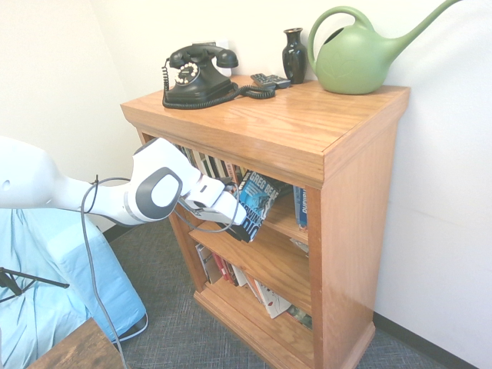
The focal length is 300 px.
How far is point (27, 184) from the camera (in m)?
0.446
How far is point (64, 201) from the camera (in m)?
0.568
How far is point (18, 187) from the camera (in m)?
0.439
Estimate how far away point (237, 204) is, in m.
0.671
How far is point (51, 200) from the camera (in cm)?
51.2
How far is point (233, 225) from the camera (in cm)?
74.6
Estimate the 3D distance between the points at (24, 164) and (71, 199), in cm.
15.2
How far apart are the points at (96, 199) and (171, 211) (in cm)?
15.8
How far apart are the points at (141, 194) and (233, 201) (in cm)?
19.4
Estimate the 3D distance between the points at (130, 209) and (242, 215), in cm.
23.4
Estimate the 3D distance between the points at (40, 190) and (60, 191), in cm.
8.2
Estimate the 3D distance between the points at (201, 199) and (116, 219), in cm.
18.7
